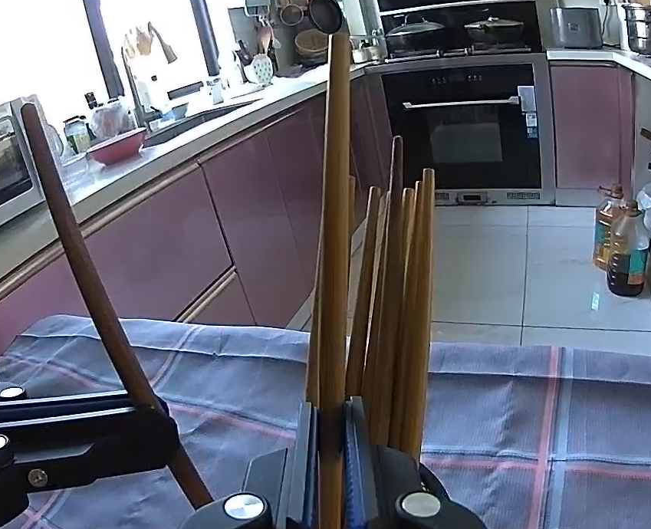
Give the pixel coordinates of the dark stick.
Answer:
(85, 268)

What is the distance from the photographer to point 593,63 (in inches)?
68.74

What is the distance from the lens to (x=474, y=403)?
0.296 meters

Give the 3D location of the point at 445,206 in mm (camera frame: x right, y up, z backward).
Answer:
(631, 309, -2415)

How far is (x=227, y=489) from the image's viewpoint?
0.281m

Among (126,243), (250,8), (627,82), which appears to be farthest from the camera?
(250,8)

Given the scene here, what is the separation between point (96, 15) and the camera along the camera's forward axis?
149.6 cm

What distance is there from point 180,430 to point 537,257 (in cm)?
179.4

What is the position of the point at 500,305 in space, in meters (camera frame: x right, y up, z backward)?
(0.625, -0.140, -1.600)

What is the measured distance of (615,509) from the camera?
197 mm

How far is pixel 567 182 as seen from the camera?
2090 mm

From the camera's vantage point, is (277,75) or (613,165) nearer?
(613,165)

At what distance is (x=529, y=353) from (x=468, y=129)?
206.3 cm

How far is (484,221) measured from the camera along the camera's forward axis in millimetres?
2186

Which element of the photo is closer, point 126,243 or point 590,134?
point 126,243

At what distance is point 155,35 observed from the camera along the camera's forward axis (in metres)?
1.362

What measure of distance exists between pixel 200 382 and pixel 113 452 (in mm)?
292

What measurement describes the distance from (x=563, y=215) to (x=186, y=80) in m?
1.917
